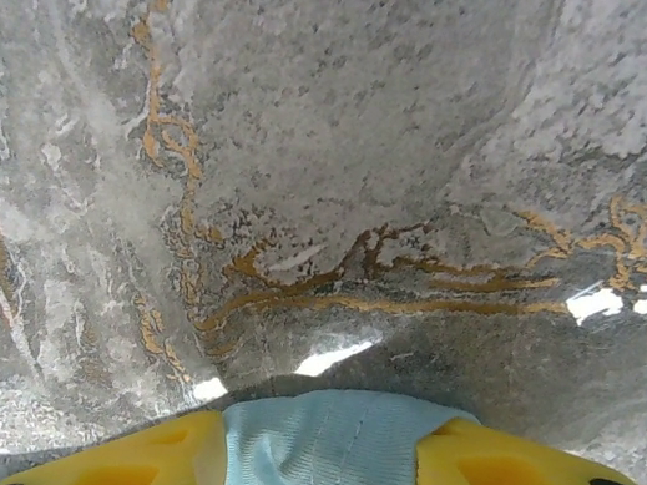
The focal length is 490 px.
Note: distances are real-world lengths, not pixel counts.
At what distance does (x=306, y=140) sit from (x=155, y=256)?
0.116 feet

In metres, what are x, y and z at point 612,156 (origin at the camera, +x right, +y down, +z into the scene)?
(0.041, -0.012, 0.070)

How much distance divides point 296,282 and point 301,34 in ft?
0.13

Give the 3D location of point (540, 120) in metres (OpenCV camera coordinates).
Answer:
(0.030, -0.017, 0.070)

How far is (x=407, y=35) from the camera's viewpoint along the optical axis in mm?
68

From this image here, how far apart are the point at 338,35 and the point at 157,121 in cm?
3.1

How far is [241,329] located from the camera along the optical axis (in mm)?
91

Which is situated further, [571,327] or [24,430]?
[24,430]

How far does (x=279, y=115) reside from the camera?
74 millimetres

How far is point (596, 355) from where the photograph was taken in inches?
3.25

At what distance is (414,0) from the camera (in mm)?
66

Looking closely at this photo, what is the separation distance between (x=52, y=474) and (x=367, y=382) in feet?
0.17

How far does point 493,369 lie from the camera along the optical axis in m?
0.09

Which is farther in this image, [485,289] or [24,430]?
[24,430]

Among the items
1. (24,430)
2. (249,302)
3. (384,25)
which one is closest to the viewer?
(384,25)

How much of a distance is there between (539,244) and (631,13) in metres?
0.03

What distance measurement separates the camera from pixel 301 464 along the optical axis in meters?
0.09

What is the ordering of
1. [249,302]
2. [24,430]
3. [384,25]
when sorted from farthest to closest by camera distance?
1. [24,430]
2. [249,302]
3. [384,25]

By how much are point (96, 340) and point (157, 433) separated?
28mm

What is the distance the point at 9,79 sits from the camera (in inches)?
3.06

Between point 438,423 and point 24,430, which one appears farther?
point 24,430

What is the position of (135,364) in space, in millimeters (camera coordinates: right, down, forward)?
(-39, 25, 98)

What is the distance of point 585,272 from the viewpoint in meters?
0.08
